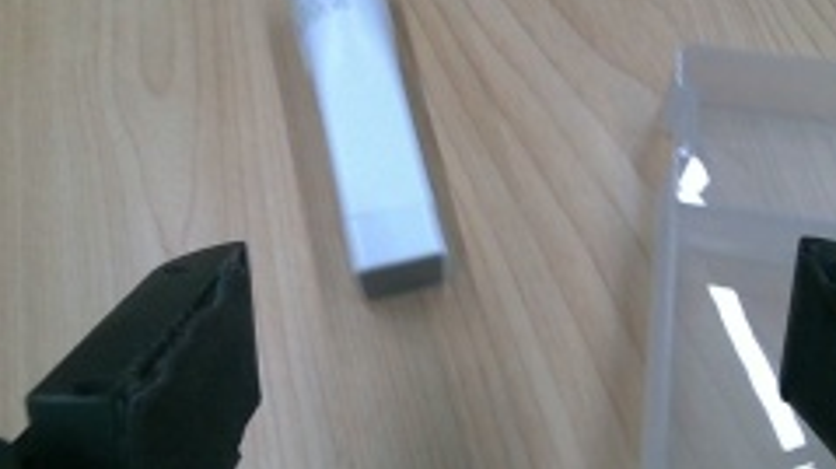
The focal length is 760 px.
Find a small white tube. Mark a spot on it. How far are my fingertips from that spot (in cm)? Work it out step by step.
Where the fingertips would meet: pixel (513, 275), depth ≈ 11.2 cm
Small white tube: pixel (362, 110), depth ≈ 16.5 cm
Ahead = object depth − fingertip depth = 16.5 − 11.2 = 5.3 cm
Right of the fingertips ≈ -2.9 cm
Down from the fingertips ≈ -3.3 cm
Distance = √(ahead² + right² + down²) = √(5.3² + (-2.9)² + (-3.3)²) = 6.9 cm
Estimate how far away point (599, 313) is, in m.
0.166
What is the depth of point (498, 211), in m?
0.178
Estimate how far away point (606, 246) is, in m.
0.173
